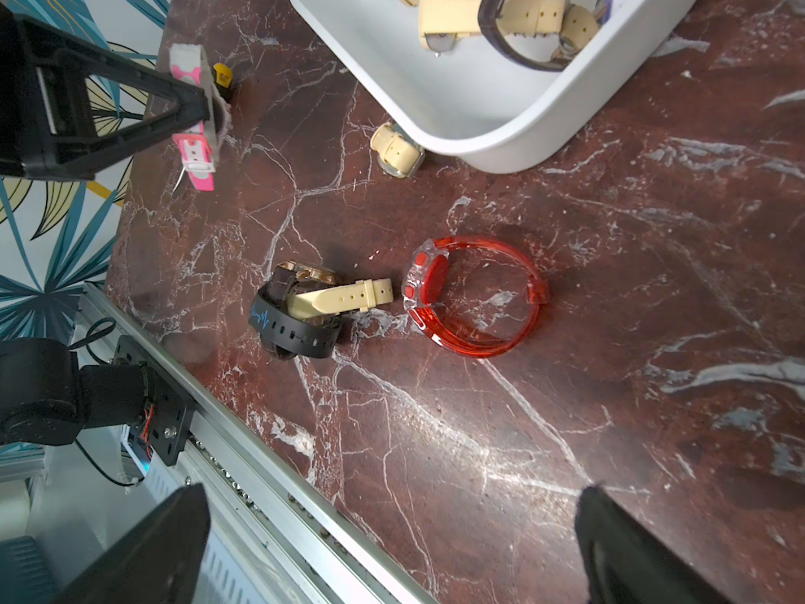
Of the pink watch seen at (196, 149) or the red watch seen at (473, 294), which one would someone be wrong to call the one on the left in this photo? the red watch
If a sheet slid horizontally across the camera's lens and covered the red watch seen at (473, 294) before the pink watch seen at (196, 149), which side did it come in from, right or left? right
